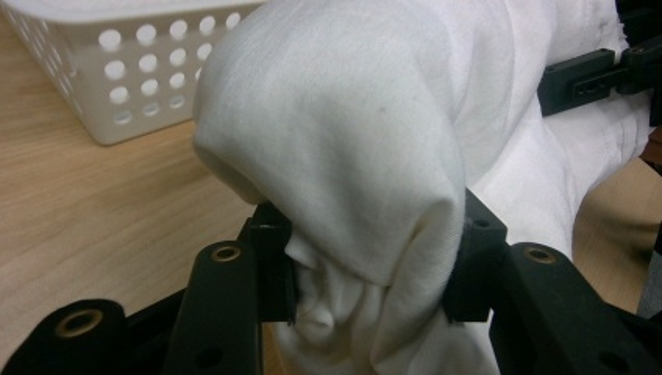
**Question:** The surface at (458, 330) from the cloth @ (344, 147), distance in centimeters?
**Answer:** 5.0 centimetres.

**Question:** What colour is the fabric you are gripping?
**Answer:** White

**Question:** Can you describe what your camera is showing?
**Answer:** Black gripper jaws are pinching a bunched-up white cloth above a wooden surface, with a white plastic basket with round holes behind it and another black gripper holding the cloth at the upper right.

**Question:** How far off is the basket @ (117, 71) from whoever took this picture in centimeters?
**Answer:** 15.2 centimetres.

**Question:** Need to know the nearer one: the cloth @ (344, 147) or the surface at (152, 238).
**Answer:** The cloth @ (344, 147).

**Question:** The basket @ (117, 71) is how far from the surface at (311, 167) in centimeters?
**Answer:** 12.8 centimetres.

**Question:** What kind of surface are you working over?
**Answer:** I am working over a light brown tabletop with a wood grain.

